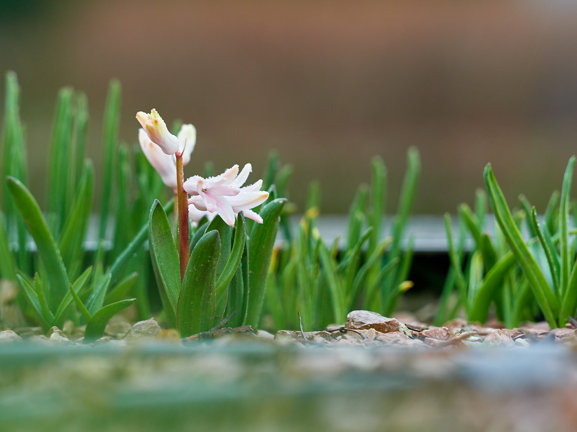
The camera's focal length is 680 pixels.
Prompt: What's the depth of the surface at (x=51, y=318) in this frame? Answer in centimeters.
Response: Roughly 26.0 cm

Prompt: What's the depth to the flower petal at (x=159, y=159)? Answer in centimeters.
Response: Roughly 25.2 cm

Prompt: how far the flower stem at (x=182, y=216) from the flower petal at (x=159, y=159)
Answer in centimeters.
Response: Roughly 3.0 cm

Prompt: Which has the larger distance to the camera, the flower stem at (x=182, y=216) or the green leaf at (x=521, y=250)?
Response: The green leaf

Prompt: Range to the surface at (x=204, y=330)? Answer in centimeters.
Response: Roughly 24.1 cm

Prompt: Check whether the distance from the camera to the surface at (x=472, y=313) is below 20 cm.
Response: No

